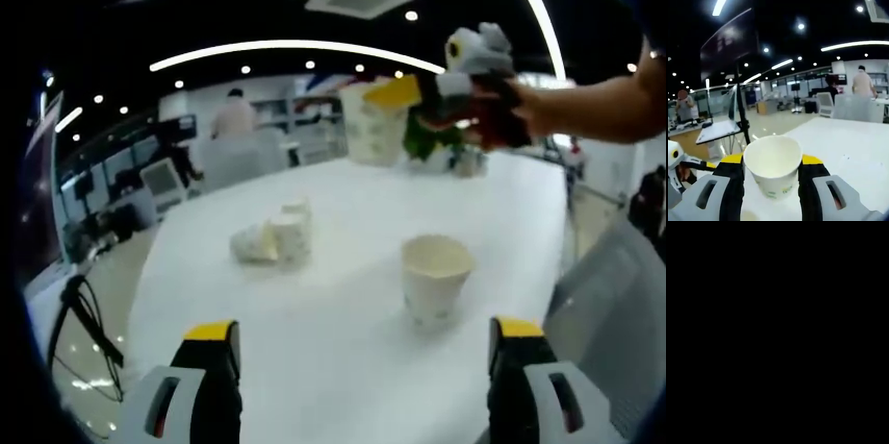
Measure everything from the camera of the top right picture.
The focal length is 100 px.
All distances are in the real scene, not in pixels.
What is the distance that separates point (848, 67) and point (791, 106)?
393.3 centimetres

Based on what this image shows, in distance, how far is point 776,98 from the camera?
5749 mm

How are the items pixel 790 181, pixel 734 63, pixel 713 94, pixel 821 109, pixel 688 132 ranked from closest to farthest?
pixel 790 181 < pixel 734 63 < pixel 688 132 < pixel 821 109 < pixel 713 94

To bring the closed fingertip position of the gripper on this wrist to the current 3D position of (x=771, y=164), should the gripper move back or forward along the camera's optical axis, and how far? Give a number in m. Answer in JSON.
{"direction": "back", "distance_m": 0.035}

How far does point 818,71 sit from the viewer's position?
4.847 metres

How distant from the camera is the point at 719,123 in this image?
0.675 meters

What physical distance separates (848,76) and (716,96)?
24.521ft

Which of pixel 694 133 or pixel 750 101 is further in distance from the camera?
pixel 750 101

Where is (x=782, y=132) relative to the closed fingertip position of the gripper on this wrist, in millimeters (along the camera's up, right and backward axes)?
(-592, 107, -2735)

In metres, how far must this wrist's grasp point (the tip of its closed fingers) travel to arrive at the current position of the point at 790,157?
0.035

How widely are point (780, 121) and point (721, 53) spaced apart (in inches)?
139.99

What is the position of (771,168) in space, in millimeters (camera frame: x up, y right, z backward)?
(-59, -6, -87)

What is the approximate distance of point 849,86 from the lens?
12.116ft

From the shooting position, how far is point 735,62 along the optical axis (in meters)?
0.449

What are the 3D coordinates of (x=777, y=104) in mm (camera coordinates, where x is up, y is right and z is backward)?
(370, -65, -5824)

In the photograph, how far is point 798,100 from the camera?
5.505m

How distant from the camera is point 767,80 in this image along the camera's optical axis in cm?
556.2

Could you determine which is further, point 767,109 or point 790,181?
point 767,109

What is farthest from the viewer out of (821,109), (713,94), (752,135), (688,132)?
(713,94)

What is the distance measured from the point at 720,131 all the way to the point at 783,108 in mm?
5431

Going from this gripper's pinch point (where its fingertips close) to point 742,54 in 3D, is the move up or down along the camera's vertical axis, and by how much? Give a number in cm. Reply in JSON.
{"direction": "up", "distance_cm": 34.2}

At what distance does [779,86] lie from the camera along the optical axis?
5.589 metres

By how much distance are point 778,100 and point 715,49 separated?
535.3 cm

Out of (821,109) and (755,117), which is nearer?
(821,109)

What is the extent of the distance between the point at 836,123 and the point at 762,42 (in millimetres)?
3190

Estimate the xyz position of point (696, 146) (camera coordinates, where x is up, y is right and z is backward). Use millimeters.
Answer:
(-658, -1488, -1223)

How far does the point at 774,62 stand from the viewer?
455.7cm
